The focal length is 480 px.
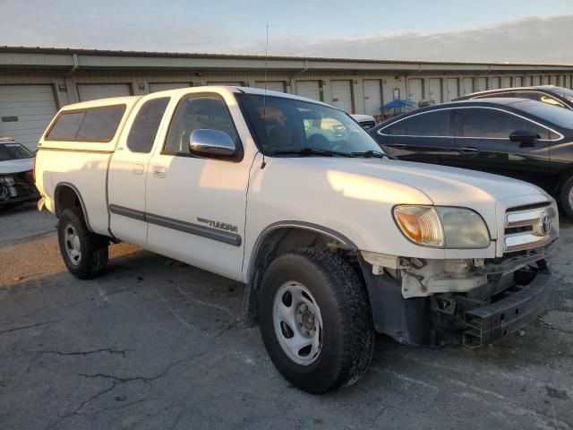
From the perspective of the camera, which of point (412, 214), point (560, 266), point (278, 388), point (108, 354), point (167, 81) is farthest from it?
point (167, 81)

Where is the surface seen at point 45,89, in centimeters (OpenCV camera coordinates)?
(-908, -473, 1795)

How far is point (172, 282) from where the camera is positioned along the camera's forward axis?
202 inches

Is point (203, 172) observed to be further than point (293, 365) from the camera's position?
Yes

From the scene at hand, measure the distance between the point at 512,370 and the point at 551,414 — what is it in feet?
1.60

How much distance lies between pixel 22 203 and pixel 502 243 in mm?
10971

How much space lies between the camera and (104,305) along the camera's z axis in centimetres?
459

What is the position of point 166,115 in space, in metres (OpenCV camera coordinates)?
(-1.05, -0.87, 4.18)

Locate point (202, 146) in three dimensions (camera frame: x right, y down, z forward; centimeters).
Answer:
(-58, -47, 329)

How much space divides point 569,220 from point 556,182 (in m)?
0.60

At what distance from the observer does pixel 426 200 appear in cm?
252

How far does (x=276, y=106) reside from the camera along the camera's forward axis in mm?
3834

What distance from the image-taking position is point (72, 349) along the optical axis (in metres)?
3.69

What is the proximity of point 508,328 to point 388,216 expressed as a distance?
91cm

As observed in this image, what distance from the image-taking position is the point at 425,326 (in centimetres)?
260

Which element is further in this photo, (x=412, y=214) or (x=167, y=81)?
(x=167, y=81)

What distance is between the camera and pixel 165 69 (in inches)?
812

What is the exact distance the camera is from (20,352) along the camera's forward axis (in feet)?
12.1

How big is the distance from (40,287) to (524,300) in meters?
4.82

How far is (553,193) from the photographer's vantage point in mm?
6371

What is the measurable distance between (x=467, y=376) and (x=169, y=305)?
271 cm

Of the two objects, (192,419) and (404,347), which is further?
(404,347)

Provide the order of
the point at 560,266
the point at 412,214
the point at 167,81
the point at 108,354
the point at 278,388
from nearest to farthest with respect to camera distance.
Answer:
the point at 412,214, the point at 278,388, the point at 108,354, the point at 560,266, the point at 167,81
